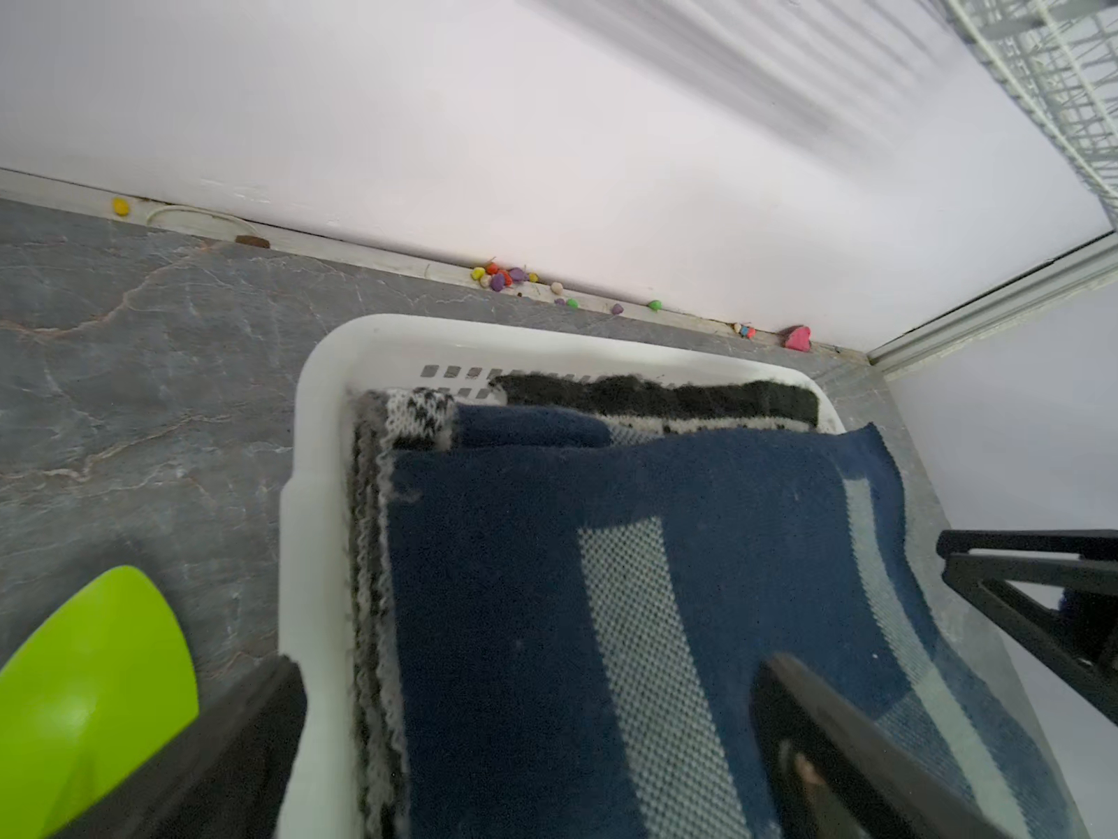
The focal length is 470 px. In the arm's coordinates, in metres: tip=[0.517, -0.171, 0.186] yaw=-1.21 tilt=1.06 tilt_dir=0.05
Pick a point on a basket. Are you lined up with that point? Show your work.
Basket: at (385, 351)
Spot straight below the gripper: (473, 681)
Offset right in the image ≈ -0.026 m
Offset up in the image ≈ 0.104 m
Image right, in the arm's axes = (cos(yaw), sin(yaw)) = (cos(-1.21), sin(-1.21)) = (0.353, -0.936)
Image up, in the arm's axes = (-sin(yaw), cos(yaw)) = (0.936, 0.353)
Move = offset right × image right + offset up × image up = -0.026 × (0.353, -0.936) + 0.104 × (0.936, 0.353) = (0.088, 0.061) m
New position = tip + move = (0.517, -0.171) + (0.088, 0.061) = (0.605, -0.110) m
Distance to move = √(0.088² + 0.061²) = 0.107 m
Lined up (within 0.02 m)? 0.107 ≥ 0.02, so no
